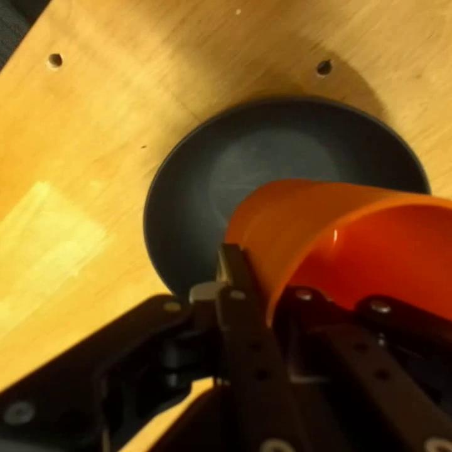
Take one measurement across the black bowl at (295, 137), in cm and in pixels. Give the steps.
Physical size ≈ 15.2 cm
Edge pixels: (143, 231), (387, 126)
Apparent size = √((387 − 143)² + (231 − 126)²) = 266 px
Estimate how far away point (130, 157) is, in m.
0.344
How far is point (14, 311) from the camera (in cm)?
45.2
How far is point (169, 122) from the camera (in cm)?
32.5
